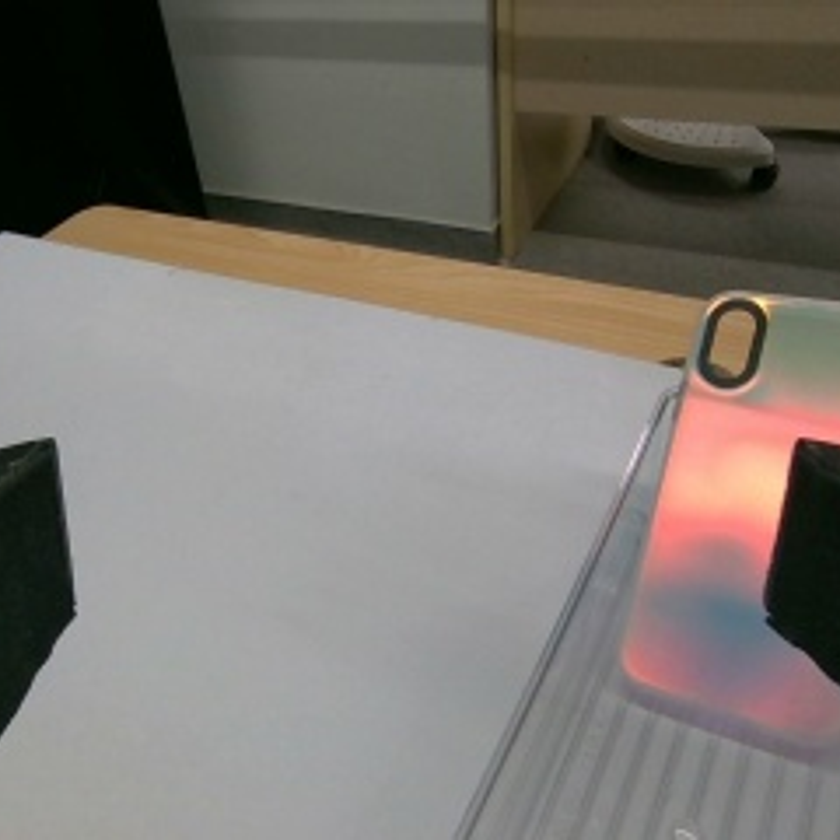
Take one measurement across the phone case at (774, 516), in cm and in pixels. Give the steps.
Physical size ≈ 14.8 cm
Opposite edges: (722, 728), (828, 304)
Size in pixels = √((828 − 722)² + (728 − 304)²) = 437 px
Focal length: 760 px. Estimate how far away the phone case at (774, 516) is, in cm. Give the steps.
Depth = focal length × physical size ÷ size in pixels = 760 × 14.8 ÷ 437 = 25.7 cm
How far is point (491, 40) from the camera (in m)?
1.335
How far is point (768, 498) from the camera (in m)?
0.253
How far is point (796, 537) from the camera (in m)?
0.086
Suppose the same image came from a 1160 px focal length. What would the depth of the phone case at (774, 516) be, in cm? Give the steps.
Depth = focal length × physical size ÷ size in pixels = 1160 × 14.8 ÷ 437 = 39.3 cm
